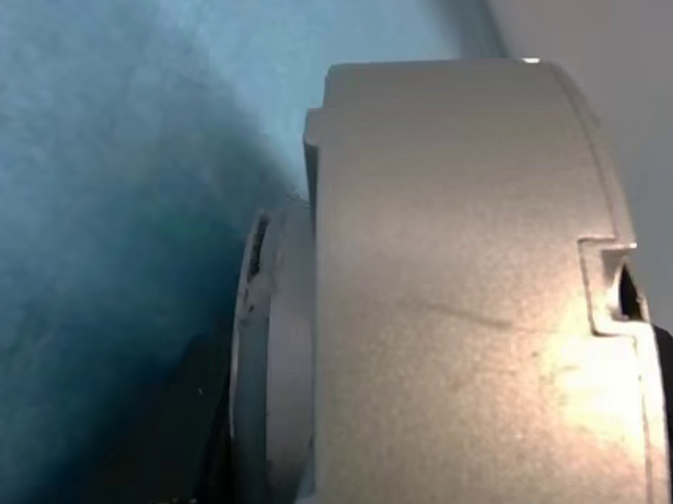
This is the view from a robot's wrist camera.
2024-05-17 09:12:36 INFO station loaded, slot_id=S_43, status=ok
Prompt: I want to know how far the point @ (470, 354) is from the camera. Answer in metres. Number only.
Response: 0.057

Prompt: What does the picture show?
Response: It shows a close-up of a curved, silvery-grey object in front of a blurry blue surface.

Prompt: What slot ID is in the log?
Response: The slot ID in the log is S_43.

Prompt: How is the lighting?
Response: A bright, warm glare shines on the lower right of the grey object, while the lower left is dark.

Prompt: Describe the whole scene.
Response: A smooth, silvery-grey object with a curved outer surface fills much of the right side of the view, with a small notch along its right edge. A paler rounded part sits against its left side. Behind it is a blurry blue surface, with a plain grey area at the upper right.

